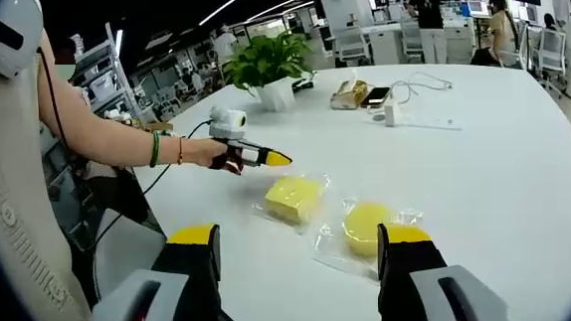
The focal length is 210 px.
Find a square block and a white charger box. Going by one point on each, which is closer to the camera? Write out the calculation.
Square block: pixel (295, 197), depth: about 36.7 cm
White charger box: pixel (391, 113), depth: about 51.6 cm
Compare the depths: 36.7 < 51.6
Answer: square block
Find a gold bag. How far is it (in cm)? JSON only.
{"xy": [352, 93], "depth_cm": 66.8}
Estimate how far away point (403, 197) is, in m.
0.332
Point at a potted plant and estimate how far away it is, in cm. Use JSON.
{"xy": [269, 64], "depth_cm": 73.8}
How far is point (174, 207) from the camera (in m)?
0.505
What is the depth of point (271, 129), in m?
0.755
